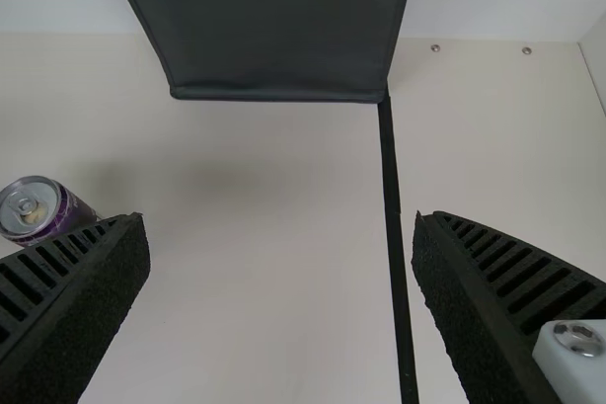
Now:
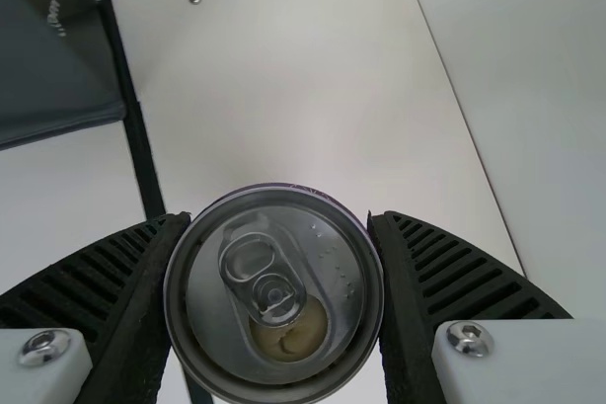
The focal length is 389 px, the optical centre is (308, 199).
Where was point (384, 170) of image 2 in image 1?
[555, 180]
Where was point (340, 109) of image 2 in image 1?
[527, 134]
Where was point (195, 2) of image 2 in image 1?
[435, 50]
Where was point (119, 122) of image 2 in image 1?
[375, 105]
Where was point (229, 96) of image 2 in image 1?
[450, 108]
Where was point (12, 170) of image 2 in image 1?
[304, 114]
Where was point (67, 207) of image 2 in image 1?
[333, 144]
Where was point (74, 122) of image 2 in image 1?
[350, 97]
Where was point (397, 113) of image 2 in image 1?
[569, 147]
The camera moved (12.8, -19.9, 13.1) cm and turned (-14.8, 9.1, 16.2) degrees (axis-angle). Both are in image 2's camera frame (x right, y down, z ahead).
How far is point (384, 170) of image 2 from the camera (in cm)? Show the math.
Match in image 1: (555, 180)
Lens distortion: small
With the camera's turn undone = (555, 180) rotated by (14.8, -9.1, -16.2) degrees = (461, 22)
Disparity in y = 22 - 170 = -148 px
Pixels from centre = 22 - 199 = -177 px
Depth = (focal length * move down - pixels from centre * move ahead) / disparity = (389 * (-19.9) - (-177) * 13.1) / (-148) = (-7741.1 - (-2318.7)) / (-148) = -5422.4 / (-148) = 36.6 cm
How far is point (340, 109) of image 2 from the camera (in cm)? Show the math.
Match in image 1: (527, 134)
Lens distortion: small
With the camera's turn undone = (527, 134) rotated by (14.8, -9.1, -16.2) degrees = (428, -20)
Disparity in y = -20 - 109 = -129 px
Pixels from centre = -20 - 199 = -219 px
Depth = (focal length * move down - pixels from centre * move ahead) / disparity = (389 * (-19.9) - (-219) * 13.1) / (-129) = (-7741.1 - (-2868.9)) / (-129) = -4872.2 / (-129) = 37.8 cm
